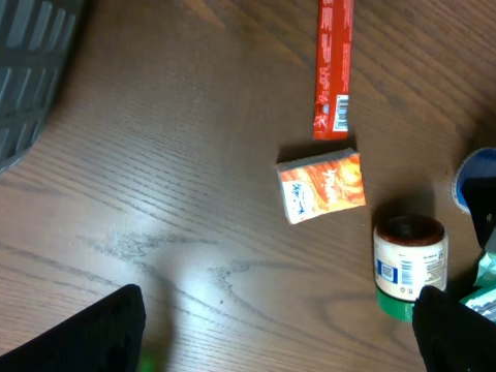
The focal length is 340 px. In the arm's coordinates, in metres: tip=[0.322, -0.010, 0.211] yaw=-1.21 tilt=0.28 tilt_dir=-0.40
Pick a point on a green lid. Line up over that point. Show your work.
Green lid: at (399, 308)
Spot straight below the gripper: (228, 162)
Gap right in the image ≈ 0.154 m
Gap up in the image ≈ -0.136 m
Image right, in the arm's axes = (cos(yaw), sin(yaw)) = (cos(-1.21), sin(-1.21)) = (0.353, -0.936)
Image up, in the arm's axes = (-sin(yaw), cos(yaw)) = (0.936, 0.353)
Move = gap right × image right + gap up × image up = 0.154 × (0.353, -0.936) + (-0.136) × (0.936, 0.353) = (-0.073, -0.192) m
New position = tip + move = (0.322, -0.010) + (-0.073, -0.192) = (0.249, -0.202) m
Length of the move = √((-0.073)² + (-0.192)²) = 0.205 m
Already lined up (within 0.02 m)? 0.205 ≥ 0.02, so no
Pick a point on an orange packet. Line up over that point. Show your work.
Orange packet: at (320, 180)
Spot straight below the gripper: (228, 162)
Gap right in the image ≈ 0.078 m
Gap up in the image ≈ -0.012 m
Image right, in the arm's axes = (cos(yaw), sin(yaw)) = (cos(-1.21), sin(-1.21)) = (0.353, -0.936)
Image up, in the arm's axes = (-sin(yaw), cos(yaw)) = (0.936, 0.353)
Move = gap right × image right + gap up × image up = 0.078 × (0.353, -0.936) + (-0.012) × (0.936, 0.353) = (0.016, -0.077) m
New position = tip + move = (0.322, -0.010) + (0.016, -0.077) = (0.338, -0.087) m
Length of the move = √(0.016² + (-0.077)²) = 0.079 m
Already lined up (within 0.02 m)? 0.079 ≥ 0.02, so no
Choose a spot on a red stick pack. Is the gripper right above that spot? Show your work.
Red stick pack: at (330, 122)
Spot straight below the gripper: (228, 162)
Gap right in the image ≈ 0.091 m
Gap up in the image ≈ 0.036 m
Image right, in the arm's axes = (cos(yaw), sin(yaw)) = (cos(-1.21), sin(-1.21)) = (0.353, -0.936)
Image up, in the arm's axes = (-sin(yaw), cos(yaw)) = (0.936, 0.353)
Move = gap right × image right + gap up × image up = 0.091 × (0.353, -0.936) + 0.036 × (0.936, 0.353) = (0.066, -0.072) m
New position = tip + move = (0.322, -0.010) + (0.066, -0.072) = (0.388, -0.082) m
Length of the move = √(0.066² + (-0.072)²) = 0.098 m
Lined up (within 0.02 m)? 0.098 ≥ 0.02, so no
